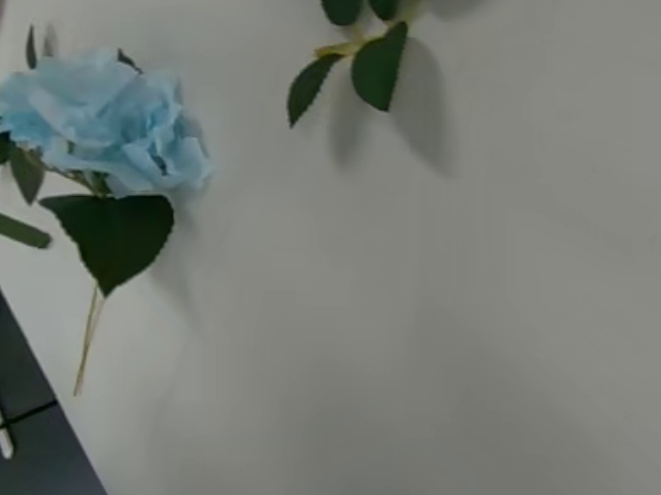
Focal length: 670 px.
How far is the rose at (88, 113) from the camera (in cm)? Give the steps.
Physical size ≈ 14.2 cm
Opposite edges: (4, 83), (205, 156)
Size in the image = √((205 − 4)² + (156 − 83)²) = 214 px
Depth = focal length × physical size ÷ size in the image = 670 × 14.2 ÷ 214 = 44.5 cm
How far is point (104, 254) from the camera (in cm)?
39.9
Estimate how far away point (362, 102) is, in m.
0.333
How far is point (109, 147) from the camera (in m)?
0.420
